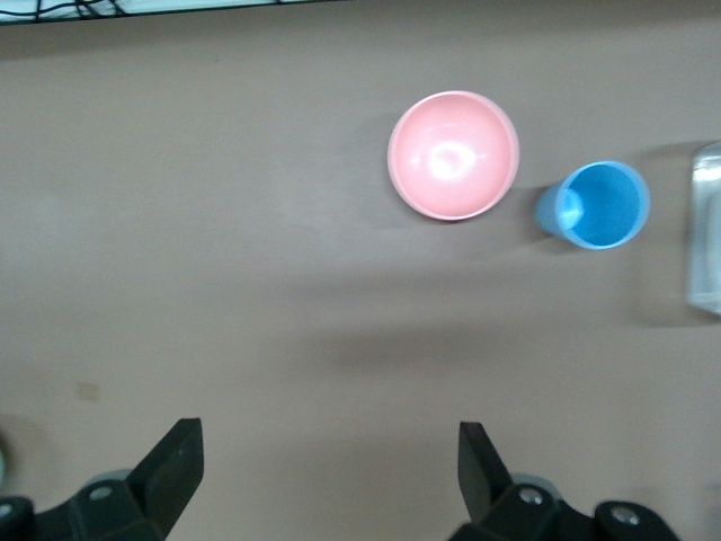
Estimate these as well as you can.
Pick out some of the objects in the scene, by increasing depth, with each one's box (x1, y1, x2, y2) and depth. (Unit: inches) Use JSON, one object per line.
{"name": "blue cup", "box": [535, 161, 650, 250], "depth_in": 18.6}
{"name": "pink bowl", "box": [388, 91, 519, 220], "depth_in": 19.9}

